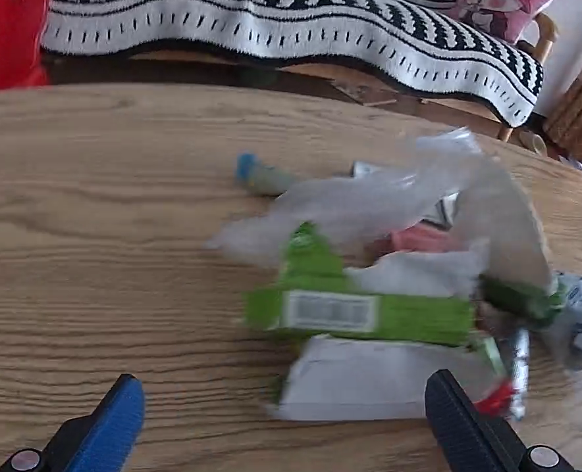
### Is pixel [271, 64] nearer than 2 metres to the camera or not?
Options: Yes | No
Yes

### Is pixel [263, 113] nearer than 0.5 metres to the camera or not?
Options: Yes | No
Yes

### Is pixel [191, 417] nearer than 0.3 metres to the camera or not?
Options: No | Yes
Yes

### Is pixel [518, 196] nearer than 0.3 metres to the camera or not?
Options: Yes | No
Yes

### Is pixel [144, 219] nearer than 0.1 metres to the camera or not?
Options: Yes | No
No

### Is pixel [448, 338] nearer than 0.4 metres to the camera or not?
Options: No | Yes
Yes

